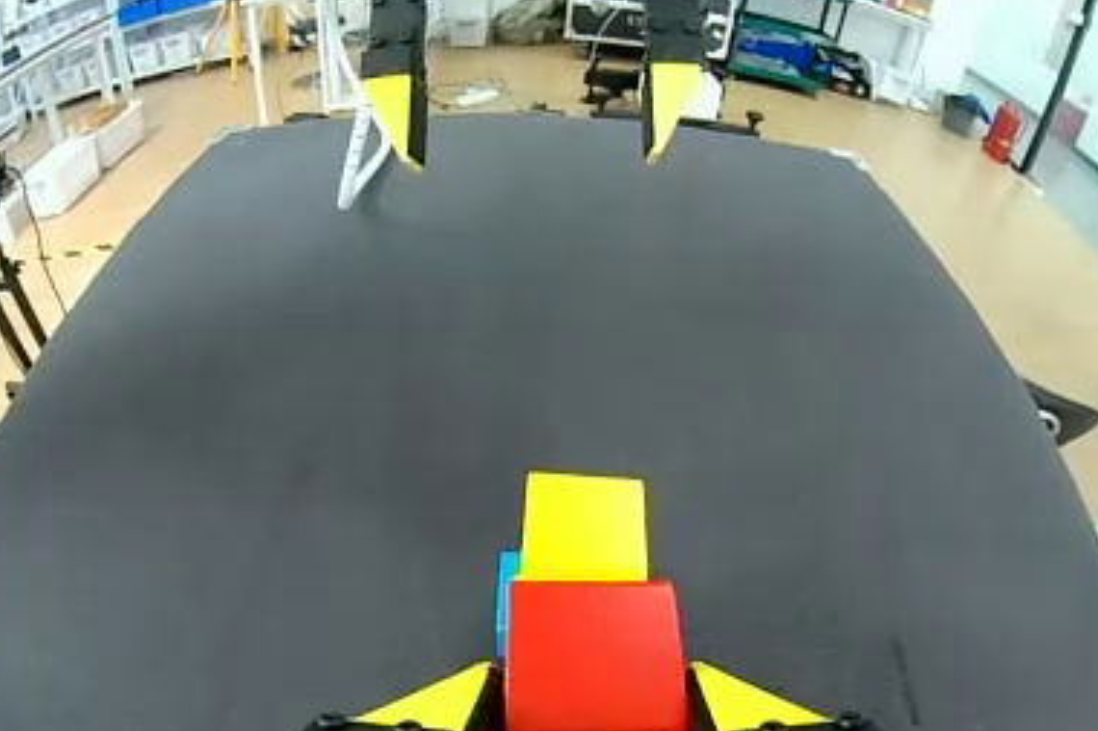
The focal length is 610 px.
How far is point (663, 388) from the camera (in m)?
0.310
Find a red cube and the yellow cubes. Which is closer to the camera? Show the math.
Red cube: at (590, 660), depth ≈ 10.4 cm
Yellow cubes: at (585, 524), depth ≈ 15.0 cm
Depths: 10.4 < 15.0
Closer: red cube
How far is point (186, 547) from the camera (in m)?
0.217
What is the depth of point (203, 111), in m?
2.418
